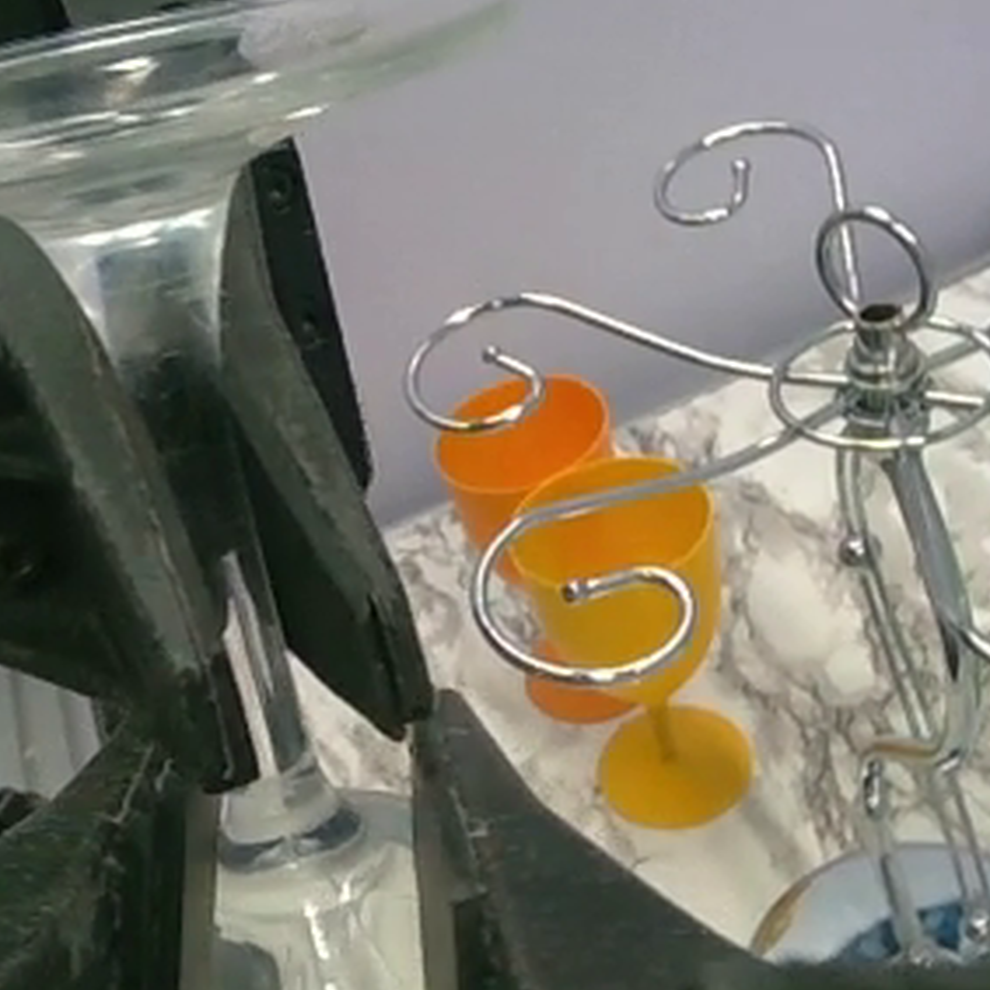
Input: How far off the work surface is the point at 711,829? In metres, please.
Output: About 0.000 m
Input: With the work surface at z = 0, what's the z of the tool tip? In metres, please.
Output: About 0.438 m
